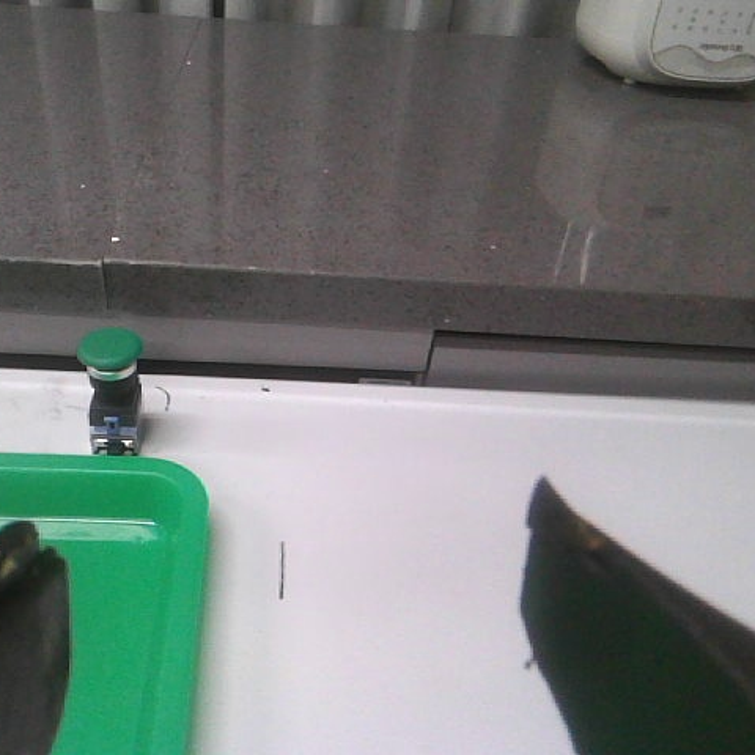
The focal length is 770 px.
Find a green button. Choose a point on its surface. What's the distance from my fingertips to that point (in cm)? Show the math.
Where the fingertips would meet: at (293, 571), depth ~ 11.7 cm
Green button: at (112, 349), depth ~ 45.6 cm
Forward = object depth - fingertip depth = 45.6 - 11.7 = 33.9 cm
Right of the fingertips ~ -9.8 cm
Down from the fingertips ~ -3.7 cm
Straight-line distance = sqrt(forward**2 + right**2 + down**2) = sqrt(33.9**2 + (-9.8)**2 + (-3.7)**2) = 35.5 cm
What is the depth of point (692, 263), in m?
0.54
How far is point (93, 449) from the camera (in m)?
0.49
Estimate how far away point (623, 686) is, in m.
0.09
